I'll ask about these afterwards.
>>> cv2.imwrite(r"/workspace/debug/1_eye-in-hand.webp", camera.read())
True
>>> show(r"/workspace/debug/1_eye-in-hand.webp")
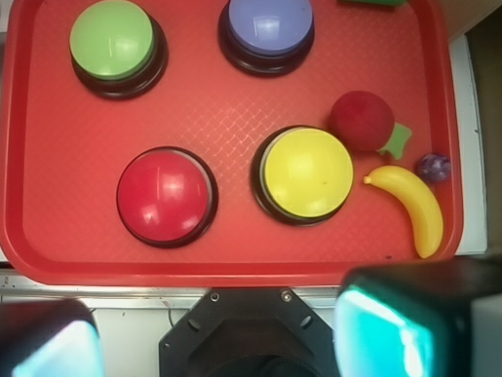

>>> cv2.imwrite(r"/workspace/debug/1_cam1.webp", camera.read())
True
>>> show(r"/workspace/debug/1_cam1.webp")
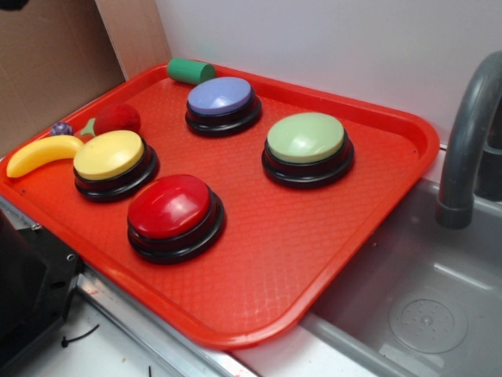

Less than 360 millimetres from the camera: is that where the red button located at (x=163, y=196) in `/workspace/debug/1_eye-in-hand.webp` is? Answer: Yep
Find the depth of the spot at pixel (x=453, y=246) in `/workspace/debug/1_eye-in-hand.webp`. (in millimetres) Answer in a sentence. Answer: I'd estimate 283 millimetres.
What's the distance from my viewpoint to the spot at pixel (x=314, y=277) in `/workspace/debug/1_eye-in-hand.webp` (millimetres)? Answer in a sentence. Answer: I'd say 267 millimetres.
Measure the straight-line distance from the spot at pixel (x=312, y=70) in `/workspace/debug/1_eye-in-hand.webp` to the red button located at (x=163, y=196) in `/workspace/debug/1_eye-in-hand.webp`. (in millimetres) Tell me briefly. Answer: Approximately 174 millimetres.
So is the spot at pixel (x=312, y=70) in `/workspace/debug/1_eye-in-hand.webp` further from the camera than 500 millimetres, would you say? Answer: Nope
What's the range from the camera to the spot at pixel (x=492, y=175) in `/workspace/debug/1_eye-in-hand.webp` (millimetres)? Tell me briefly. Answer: Roughly 303 millimetres from the viewpoint.
